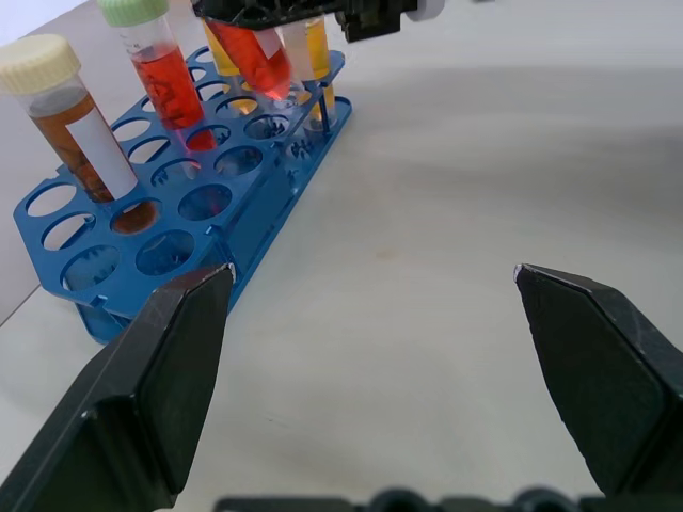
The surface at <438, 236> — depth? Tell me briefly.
0.237 m from the camera.
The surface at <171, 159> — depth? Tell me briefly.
0.244 m from the camera.
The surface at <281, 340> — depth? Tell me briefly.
0.211 m from the camera.
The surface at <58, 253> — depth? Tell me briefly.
0.211 m from the camera.
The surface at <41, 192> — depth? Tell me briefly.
0.235 m from the camera.
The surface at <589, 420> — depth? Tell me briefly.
0.075 m from the camera.
